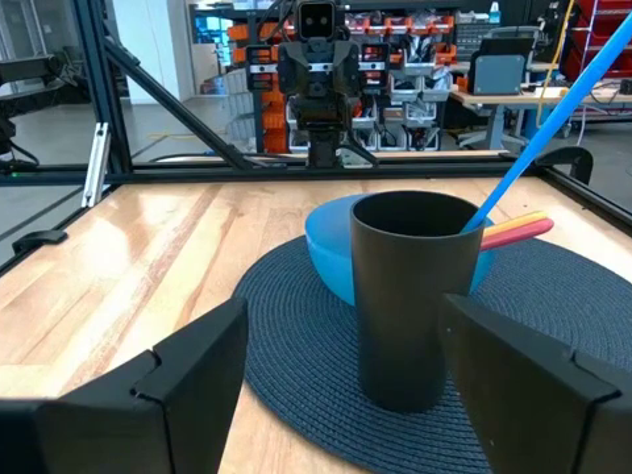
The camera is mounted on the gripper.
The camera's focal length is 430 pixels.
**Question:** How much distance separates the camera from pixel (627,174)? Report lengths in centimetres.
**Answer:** 339.9 cm.

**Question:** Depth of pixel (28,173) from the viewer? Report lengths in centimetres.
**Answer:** Pixel (28,173) sits about 77.3 cm away.

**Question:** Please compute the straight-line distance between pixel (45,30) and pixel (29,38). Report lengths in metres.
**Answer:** About 0.219 m apart.

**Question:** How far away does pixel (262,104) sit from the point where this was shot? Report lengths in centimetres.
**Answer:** Approximately 276.6 cm.

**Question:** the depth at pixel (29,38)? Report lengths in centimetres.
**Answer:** Pixel (29,38) sits about 522.4 cm away.

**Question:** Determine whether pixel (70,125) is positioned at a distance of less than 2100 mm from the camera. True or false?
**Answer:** false

